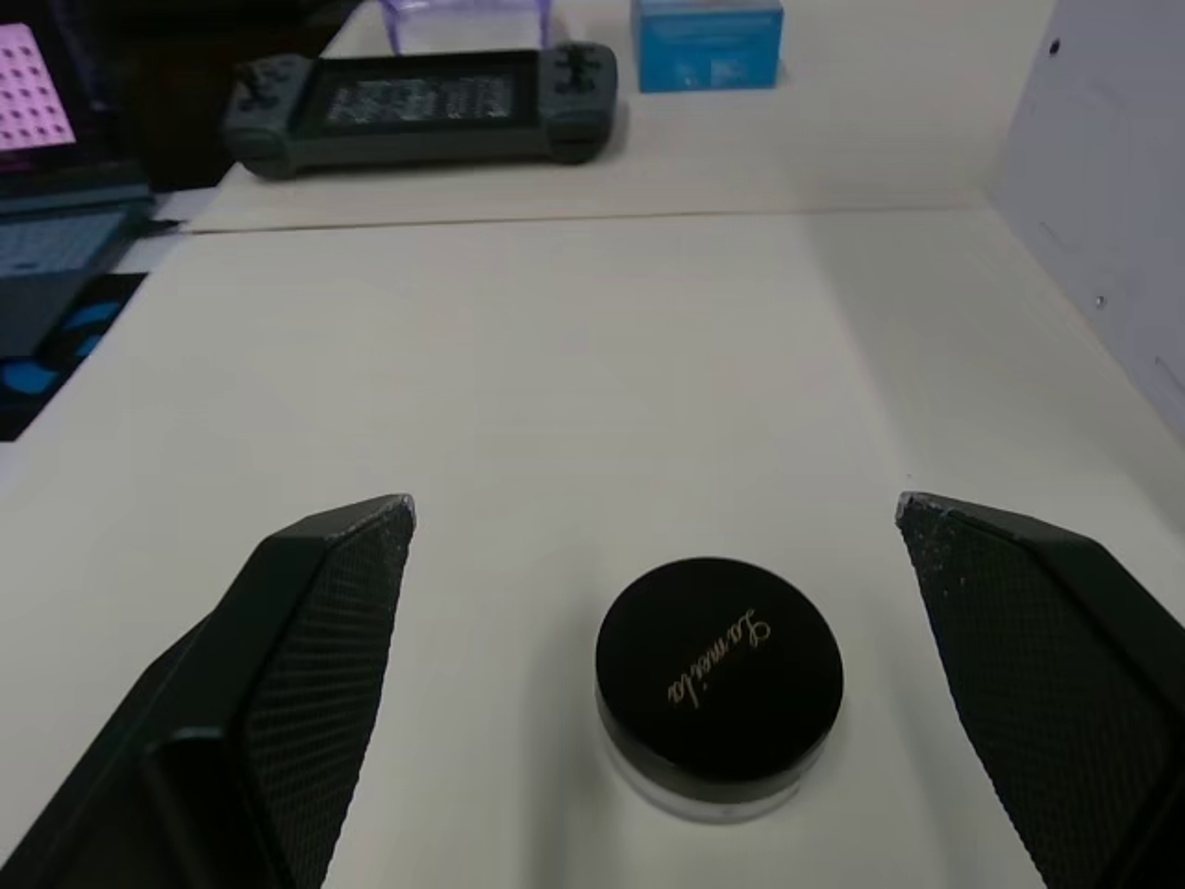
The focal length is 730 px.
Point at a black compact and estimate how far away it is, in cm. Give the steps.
Position in the image: (717, 658)
Endpoints: (720, 560), (720, 821)
Apparent size = 821 - 560 = 261 px
Real size ~ 5.6 cm
Distance = focal length * real size / apparent size = 730 * 5.6 / 261 = 15.7 cm
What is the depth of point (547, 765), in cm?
16.6
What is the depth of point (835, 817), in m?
0.16
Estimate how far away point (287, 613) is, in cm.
6.5
